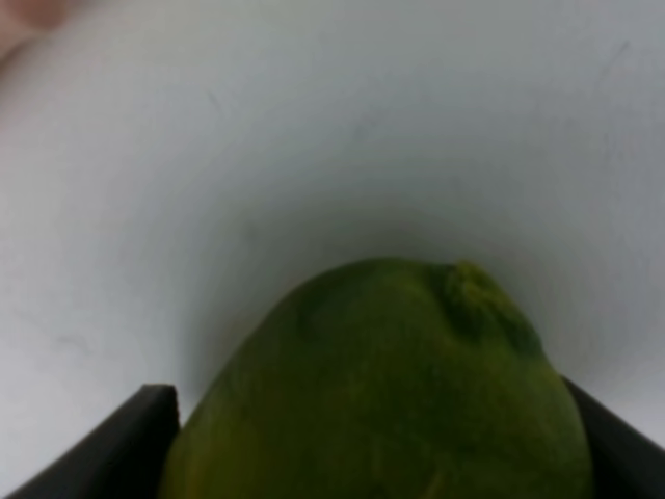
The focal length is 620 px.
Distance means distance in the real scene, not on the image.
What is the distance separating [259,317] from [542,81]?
0.073 metres

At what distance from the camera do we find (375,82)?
119mm

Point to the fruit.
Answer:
[384, 386]

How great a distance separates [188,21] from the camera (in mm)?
116

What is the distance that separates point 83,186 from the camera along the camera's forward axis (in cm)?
12.7

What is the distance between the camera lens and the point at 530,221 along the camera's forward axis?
12.6 cm

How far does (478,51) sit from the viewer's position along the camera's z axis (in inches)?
4.59

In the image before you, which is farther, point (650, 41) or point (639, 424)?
point (639, 424)

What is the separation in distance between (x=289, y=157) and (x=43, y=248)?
5.4 centimetres

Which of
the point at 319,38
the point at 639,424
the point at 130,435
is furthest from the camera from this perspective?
the point at 639,424

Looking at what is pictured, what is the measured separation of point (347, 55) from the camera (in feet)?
0.385

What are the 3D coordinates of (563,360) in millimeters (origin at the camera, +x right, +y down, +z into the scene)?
(50, 22, 134)

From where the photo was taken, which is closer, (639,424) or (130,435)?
(130,435)

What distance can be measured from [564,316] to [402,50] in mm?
63

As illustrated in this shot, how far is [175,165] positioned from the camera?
125 millimetres

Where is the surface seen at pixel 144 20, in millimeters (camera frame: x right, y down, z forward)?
(-34, -43, 116)

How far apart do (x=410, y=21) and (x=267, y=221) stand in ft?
0.153

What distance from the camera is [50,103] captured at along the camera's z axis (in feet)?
0.399
